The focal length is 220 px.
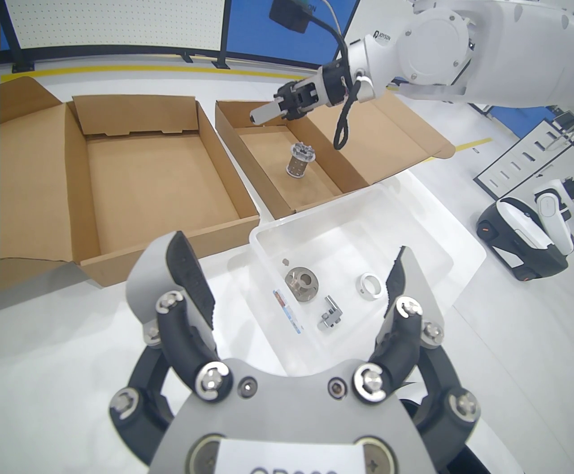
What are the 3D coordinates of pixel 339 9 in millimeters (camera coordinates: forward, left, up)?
(1655, -445, 1911)

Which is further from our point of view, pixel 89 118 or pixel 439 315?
pixel 89 118

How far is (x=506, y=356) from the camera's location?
100.4cm

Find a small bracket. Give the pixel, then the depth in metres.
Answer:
(329,316), 0.329 metres

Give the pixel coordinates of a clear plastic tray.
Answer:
(403, 216)

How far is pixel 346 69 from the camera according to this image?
267mm

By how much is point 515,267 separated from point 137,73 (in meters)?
2.726

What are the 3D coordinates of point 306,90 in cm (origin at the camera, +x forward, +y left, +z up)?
(29.9, -2.9, 20.8)

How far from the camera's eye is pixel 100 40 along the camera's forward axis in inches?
45.31

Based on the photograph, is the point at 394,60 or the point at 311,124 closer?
the point at 394,60

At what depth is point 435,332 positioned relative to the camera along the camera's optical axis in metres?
0.079

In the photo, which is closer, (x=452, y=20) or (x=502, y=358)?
(x=452, y=20)

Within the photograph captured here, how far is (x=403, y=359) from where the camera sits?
0.222ft

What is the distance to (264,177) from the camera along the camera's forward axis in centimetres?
37.2

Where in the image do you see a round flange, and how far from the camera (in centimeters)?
[302,283], 34.5 centimeters

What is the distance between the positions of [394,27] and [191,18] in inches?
78.72

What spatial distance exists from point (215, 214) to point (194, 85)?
56.39 inches

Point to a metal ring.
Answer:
[371, 284]

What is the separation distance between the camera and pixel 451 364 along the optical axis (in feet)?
0.244

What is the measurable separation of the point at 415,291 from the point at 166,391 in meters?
0.281

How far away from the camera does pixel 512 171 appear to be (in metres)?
1.751
